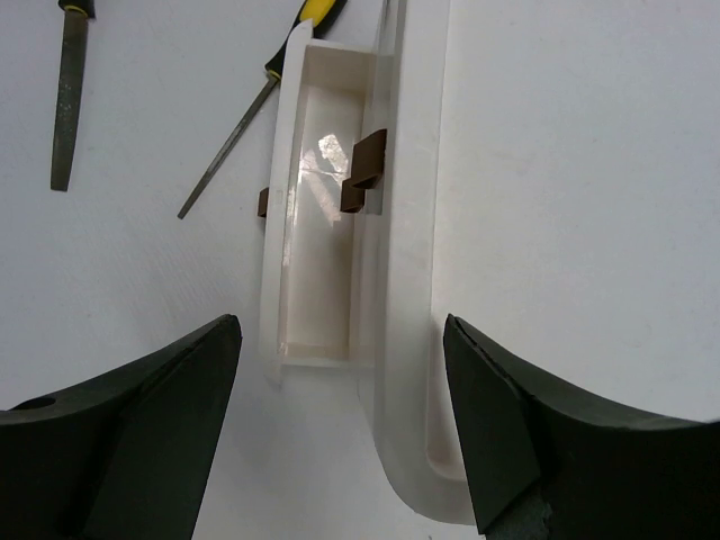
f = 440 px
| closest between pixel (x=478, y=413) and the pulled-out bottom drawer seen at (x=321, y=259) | pixel (x=478, y=413) |
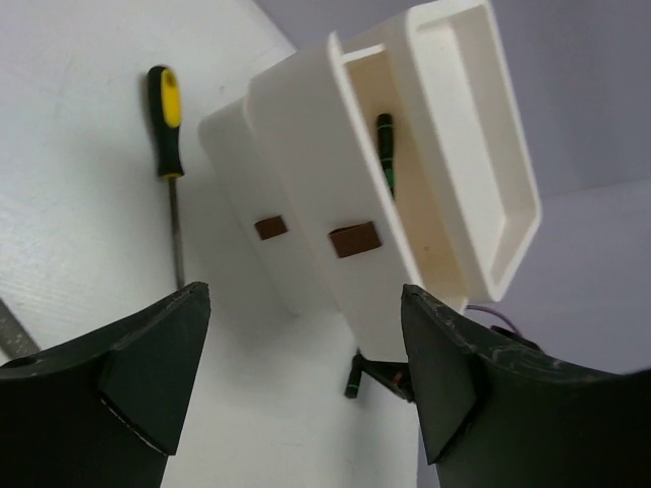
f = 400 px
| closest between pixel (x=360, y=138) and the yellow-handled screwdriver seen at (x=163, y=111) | pixel (x=360, y=138) |
